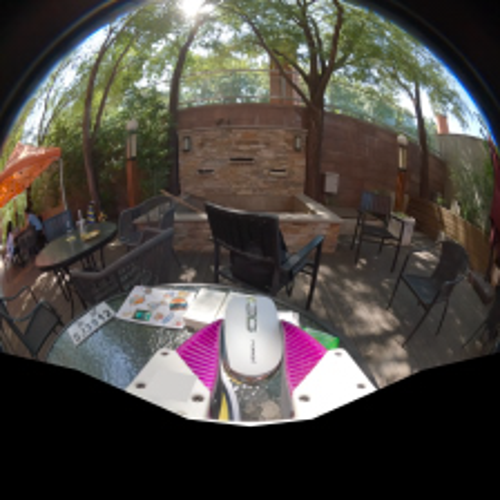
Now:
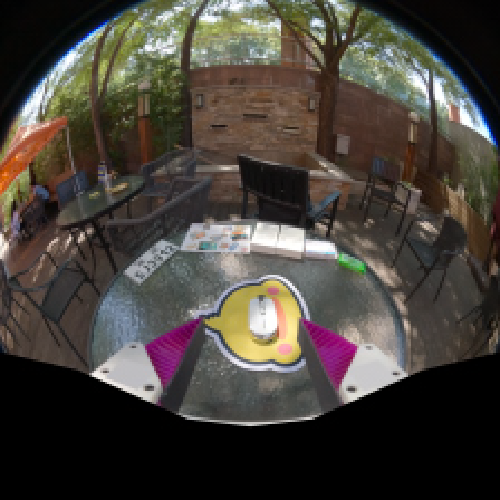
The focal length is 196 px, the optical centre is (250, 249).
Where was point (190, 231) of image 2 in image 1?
[131, 294]
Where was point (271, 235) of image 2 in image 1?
[211, 306]
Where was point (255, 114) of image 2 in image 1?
[241, 158]
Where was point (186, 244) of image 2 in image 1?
[122, 310]
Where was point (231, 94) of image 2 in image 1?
[217, 137]
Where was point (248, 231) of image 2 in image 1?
[191, 298]
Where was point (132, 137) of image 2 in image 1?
[122, 179]
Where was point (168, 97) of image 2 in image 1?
[155, 139]
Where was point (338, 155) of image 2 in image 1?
[327, 194]
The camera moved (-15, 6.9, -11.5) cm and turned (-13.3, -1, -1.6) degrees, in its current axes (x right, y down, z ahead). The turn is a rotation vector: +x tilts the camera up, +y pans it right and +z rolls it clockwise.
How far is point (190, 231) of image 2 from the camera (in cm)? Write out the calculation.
Match in image 1: (131, 294)
Lens distortion: too large to triangulate
Depth ≈ 64.1 cm
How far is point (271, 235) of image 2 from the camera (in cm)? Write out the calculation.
Match in image 1: (211, 306)
Lens distortion: small
Without the rotation = (211, 306) rotated by (13.3, 1, 1.6) degrees = (215, 258)
Shift in x = 215 - 271 = -56 px
Pixels from centre = 215 - 250 = -35 px
Depth = (focal length × move right - pixels from centre × move ahead) / shift = (196 × (-15) - (-35) × (-11.5)) / (-56) = (-2940 - 402.5) / (-56) = -3342.5 / (-56) = 59.7 cm
